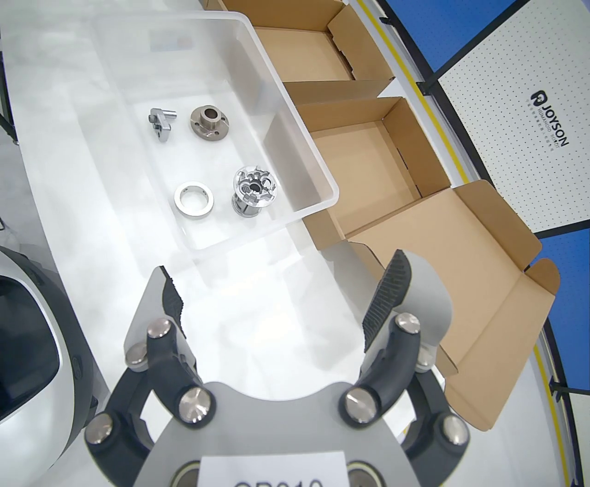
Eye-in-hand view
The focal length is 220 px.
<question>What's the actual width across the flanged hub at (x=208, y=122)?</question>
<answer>It's about 5.8 cm across.</answer>
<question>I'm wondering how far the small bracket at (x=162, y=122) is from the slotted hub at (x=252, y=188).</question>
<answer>Just about 15.6 cm.</answer>
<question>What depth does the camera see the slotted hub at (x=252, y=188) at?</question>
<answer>I'd say 27.9 cm.</answer>
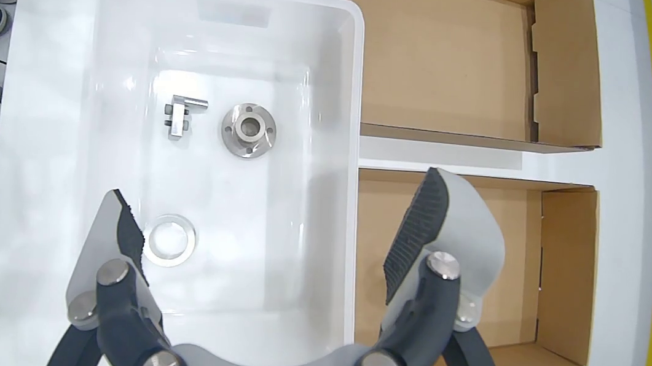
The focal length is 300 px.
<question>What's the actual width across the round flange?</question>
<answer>It's about 5.6 cm across.</answer>
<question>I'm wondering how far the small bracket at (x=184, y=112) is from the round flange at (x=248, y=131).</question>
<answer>Just about 6.5 cm.</answer>
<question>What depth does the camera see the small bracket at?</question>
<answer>I'd say 28.8 cm.</answer>
